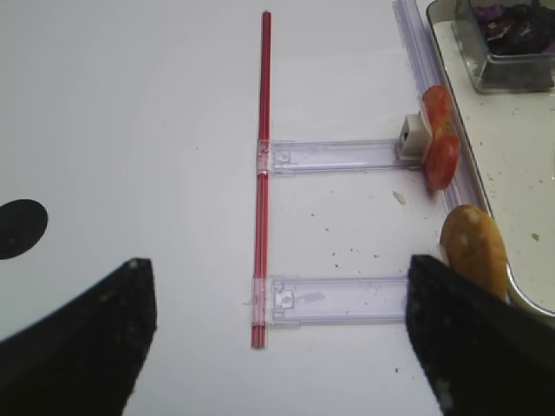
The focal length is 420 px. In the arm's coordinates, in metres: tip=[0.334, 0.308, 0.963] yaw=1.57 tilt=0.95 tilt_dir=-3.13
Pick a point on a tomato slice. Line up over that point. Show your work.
Tomato slice: at (440, 165)
Where the gripper would land: (283, 392)
Offset right in the image ≈ 0.129 m
Offset up in the image ≈ 0.159 m
Image right, in the arm's axes = (cos(yaw), sin(yaw)) = (cos(1.57), sin(1.57)) = (0.001, 1.000)
Image up, in the arm's axes = (-sin(yaw), cos(yaw)) = (-1.000, 0.001)
Move = offset right * image right + offset up * image up = 0.129 * (0.001, 1.000) + 0.159 * (-1.000, 0.001) = (-0.159, 0.129) m
Target = tip + move = (0.334, 0.308) + (-0.159, 0.129) = (0.175, 0.437) m
Length of the move = sqrt((-0.159)^2 + 0.129^2) = 0.205 m
Lined up to begin with (within 0.02 m)? 0.205 >= 0.02, so no
